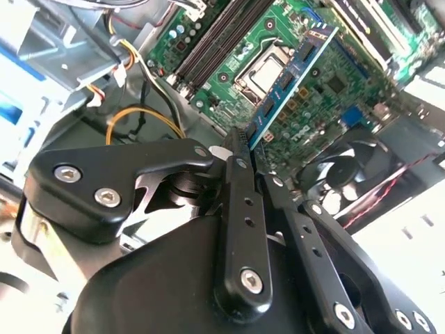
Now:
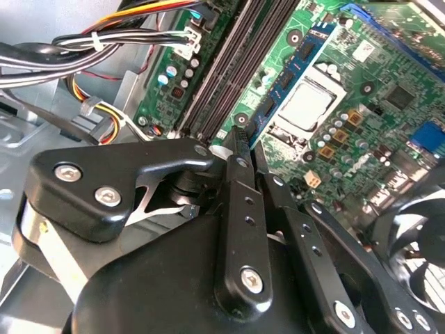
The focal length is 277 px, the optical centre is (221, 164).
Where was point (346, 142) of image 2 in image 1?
[296, 111]
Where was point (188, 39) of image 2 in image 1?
[196, 6]
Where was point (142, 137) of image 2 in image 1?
[148, 77]
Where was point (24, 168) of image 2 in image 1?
[75, 59]
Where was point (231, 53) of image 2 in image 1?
[224, 25]
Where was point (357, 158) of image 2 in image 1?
[302, 126]
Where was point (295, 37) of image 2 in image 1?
[270, 24]
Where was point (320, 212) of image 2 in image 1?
on the gripper
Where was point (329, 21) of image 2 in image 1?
[294, 17]
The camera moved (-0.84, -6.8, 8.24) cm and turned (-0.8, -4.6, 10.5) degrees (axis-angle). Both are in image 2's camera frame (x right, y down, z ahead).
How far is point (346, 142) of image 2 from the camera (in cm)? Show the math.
In image 1: (296, 111)
Lens distortion: small
With the camera's turn undone = (296, 111) rotated by (0.8, 4.6, -10.5) degrees = (309, 90)
Parallax in y = 90 - 142 = -52 px
Pixels from centre = 90 - 164 = -74 px
Depth = (focal length × move down - pixels from centre × move ahead) / parallax = (277 × (-6.8) - (-74) × 8.24) / (-52) = (-1883.6 - (-609.76)) / (-52) = -1273.84 / (-52) = 24.5 cm
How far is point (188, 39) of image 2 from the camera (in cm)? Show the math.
In image 1: (196, 6)
Lens distortion: small
With the camera's turn undone = (196, 6) rotated by (0.8, 4.6, -10.5) degrees = (189, 7)
Parallax in y = 7 - 39 = -32 px
Pixels from centre = 7 - 164 = -157 px
Depth = (focal length × move down - pixels from centre × move ahead) / parallax = (277 × (-6.8) - (-157) × 8.24) / (-32) = (-1883.6 - (-1293.68)) / (-32) = -589.92 / (-32) = 18.4 cm
